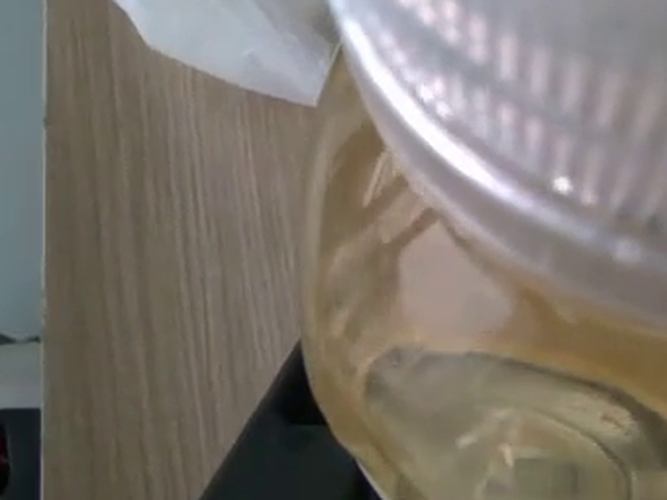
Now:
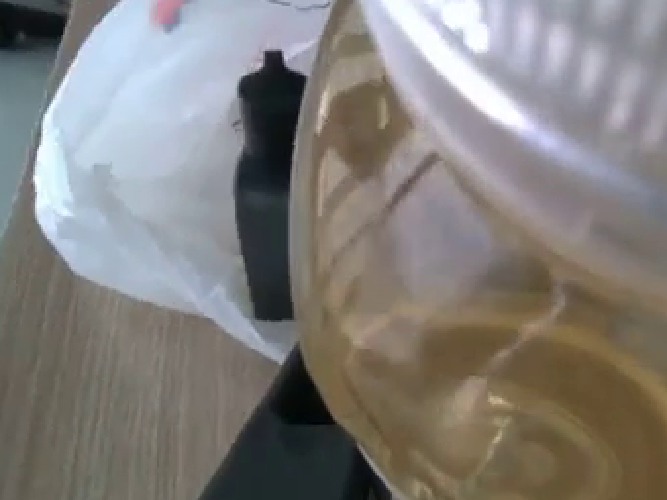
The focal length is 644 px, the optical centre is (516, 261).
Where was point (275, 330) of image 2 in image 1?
hidden
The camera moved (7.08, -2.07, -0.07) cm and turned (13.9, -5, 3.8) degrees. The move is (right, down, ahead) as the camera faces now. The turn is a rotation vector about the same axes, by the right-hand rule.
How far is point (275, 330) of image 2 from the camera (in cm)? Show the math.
In image 1: hidden, so can't triangulate
Depth by eye ≈ 29.3 cm
